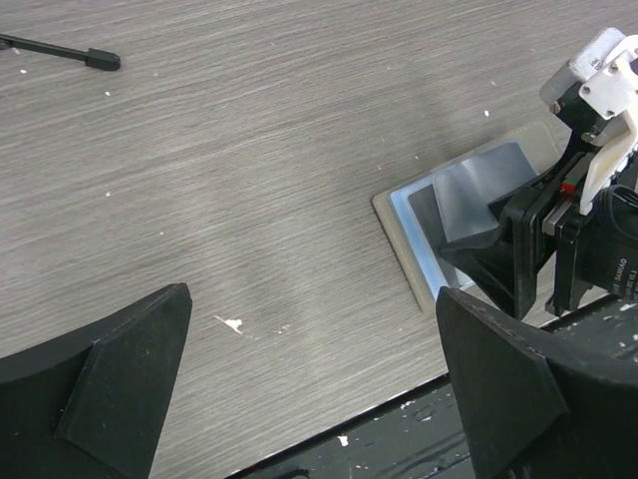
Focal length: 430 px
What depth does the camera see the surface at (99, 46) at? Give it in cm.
30.9 cm
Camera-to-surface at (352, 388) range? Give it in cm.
32.8 cm
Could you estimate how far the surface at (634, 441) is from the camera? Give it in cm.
5.7 cm
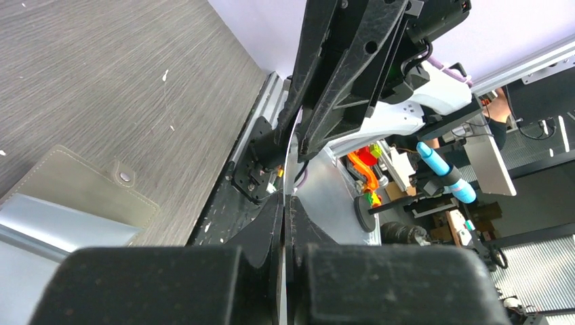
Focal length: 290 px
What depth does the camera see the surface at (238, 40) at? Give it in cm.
67.4 cm
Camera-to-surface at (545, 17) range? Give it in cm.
59.6 cm
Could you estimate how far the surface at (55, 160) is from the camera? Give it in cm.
23.5 cm
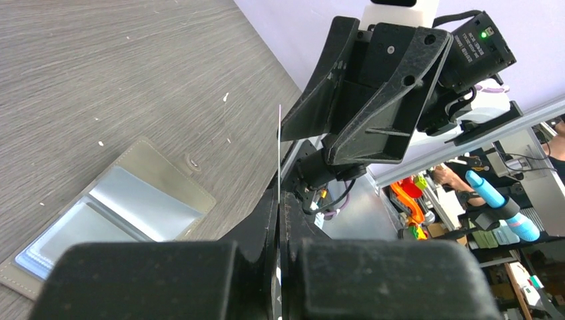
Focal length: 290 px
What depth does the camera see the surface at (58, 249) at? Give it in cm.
22.4 cm
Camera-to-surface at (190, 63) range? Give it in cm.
46.1 cm
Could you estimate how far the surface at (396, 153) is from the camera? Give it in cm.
22.7 cm
